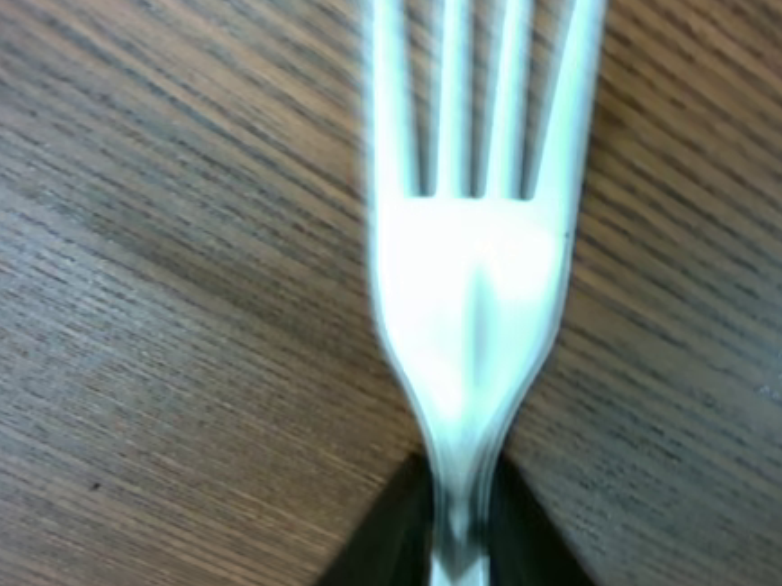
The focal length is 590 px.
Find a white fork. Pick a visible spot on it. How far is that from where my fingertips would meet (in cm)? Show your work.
Where the fingertips would meet: pixel (456, 486), depth ~ 9.5 cm
White fork: pixel (471, 253), depth ~ 8.4 cm
Ahead = object depth - fingertip depth = 8.4 - 9.5 = -1.1 cm
Right of the fingertips ~ 0.2 cm
Down from the fingertips ~ -3.7 cm
Straight-line distance = sqrt(ahead**2 + right**2 + down**2) = sqrt((-1.1)**2 + 0.2**2 + (-3.7)**2) = 3.9 cm
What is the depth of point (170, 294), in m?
0.087
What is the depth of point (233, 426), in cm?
9.5
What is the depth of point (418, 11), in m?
0.073
